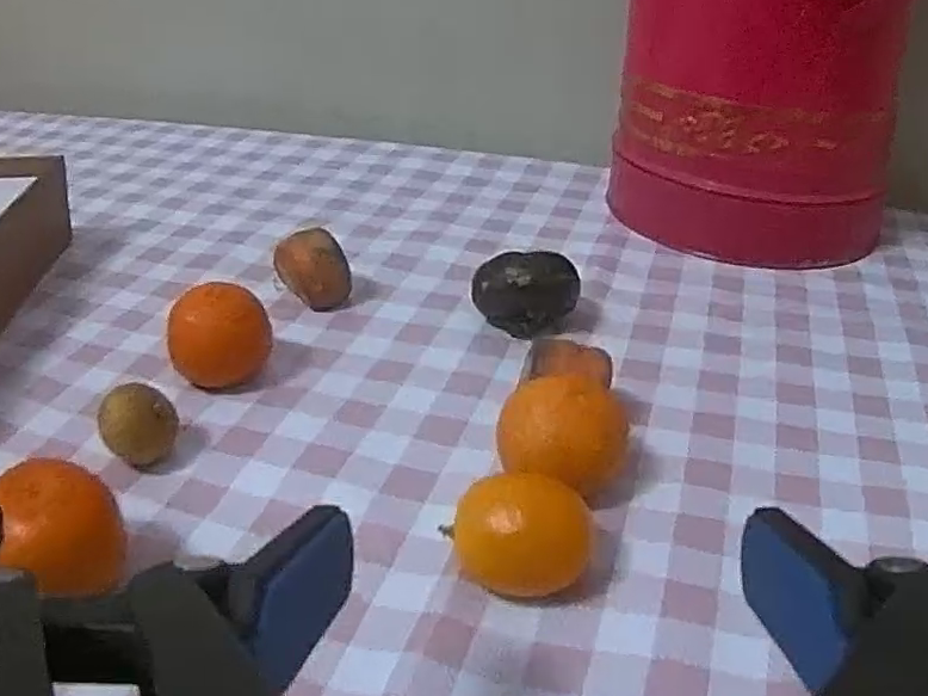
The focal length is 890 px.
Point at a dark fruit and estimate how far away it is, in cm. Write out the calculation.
Location: (521, 291)
Opposite edges: (473, 297), (579, 292)
Size in the image = sqrt((579 - 473)^2 + (297 - 292)^2) = 106 px
Physical size ≈ 4.1 cm
Distance from the camera = focal length * physical size / size in the image = 890 * 4.1 / 106 = 34.4 cm
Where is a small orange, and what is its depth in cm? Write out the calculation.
Location: (521, 528)
Opposite edges: (452, 536), (592, 536)
Size in the image = 592 - 452 = 140 px
Physical size ≈ 3.5 cm
Distance from the camera = focal length * physical size / size in the image = 890 * 3.5 / 140 = 22.2 cm
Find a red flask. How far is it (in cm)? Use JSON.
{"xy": [727, 161], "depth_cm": 40.9}
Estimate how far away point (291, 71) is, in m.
0.596
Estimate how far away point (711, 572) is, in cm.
23.7
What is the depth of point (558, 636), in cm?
21.2
